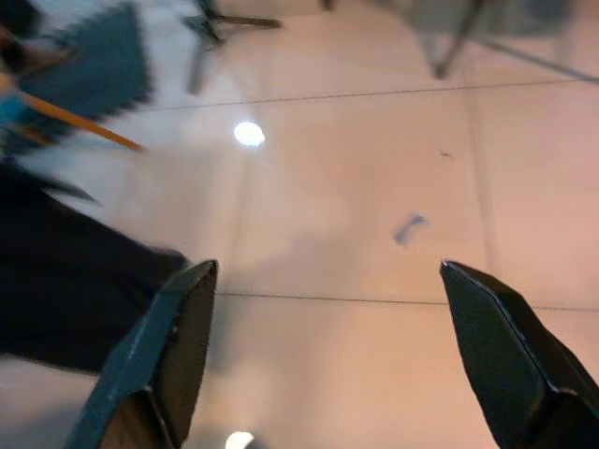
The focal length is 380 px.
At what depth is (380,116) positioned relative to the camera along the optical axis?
89.9 cm

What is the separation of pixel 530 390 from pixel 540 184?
86.5 centimetres

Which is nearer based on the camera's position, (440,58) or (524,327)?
(524,327)

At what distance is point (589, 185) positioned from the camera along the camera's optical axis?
0.776m

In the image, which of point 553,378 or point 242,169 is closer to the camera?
point 553,378

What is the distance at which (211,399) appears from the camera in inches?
31.05

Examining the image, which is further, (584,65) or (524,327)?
(584,65)

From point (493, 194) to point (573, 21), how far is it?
475 mm

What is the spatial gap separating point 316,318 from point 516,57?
0.761 m

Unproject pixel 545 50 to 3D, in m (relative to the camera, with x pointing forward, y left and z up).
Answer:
(0.868, -0.571, 0.393)

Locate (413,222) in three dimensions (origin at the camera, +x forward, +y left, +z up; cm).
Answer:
(80.5, -24.4, -0.5)

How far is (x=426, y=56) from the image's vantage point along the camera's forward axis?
0.933 meters

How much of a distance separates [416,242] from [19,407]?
0.944 meters

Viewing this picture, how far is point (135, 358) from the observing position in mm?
69

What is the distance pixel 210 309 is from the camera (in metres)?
0.102

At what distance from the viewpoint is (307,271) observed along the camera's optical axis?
0.818m

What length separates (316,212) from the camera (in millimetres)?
852

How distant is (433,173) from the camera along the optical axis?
829 millimetres

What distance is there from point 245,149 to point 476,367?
0.906 m

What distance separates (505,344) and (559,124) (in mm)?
931

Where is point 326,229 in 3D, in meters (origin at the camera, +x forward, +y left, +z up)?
(0.836, -0.059, -0.022)
